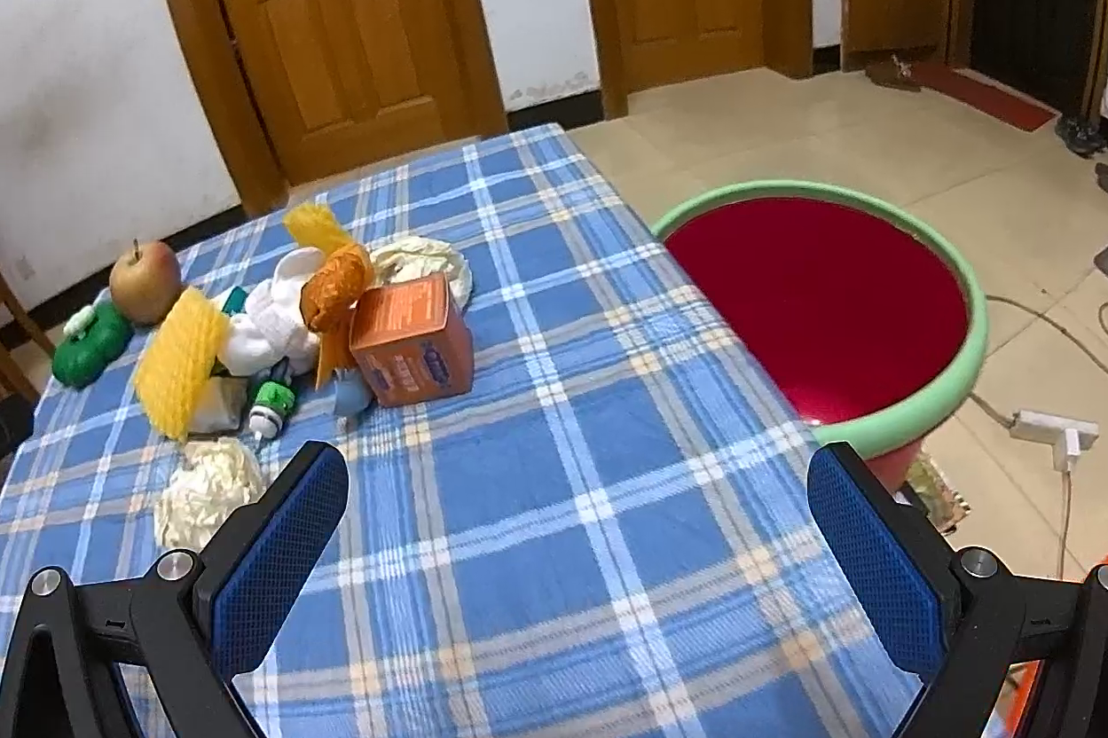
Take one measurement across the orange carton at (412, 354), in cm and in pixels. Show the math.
Real size ≈ 5.9 cm
Edge pixels: (397, 284), (423, 400)
Size in pixels = √((423 - 397)² + (400 - 284)²) = 119 px
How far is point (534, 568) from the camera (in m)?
0.187
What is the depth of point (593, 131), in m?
1.894
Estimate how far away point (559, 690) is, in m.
0.147
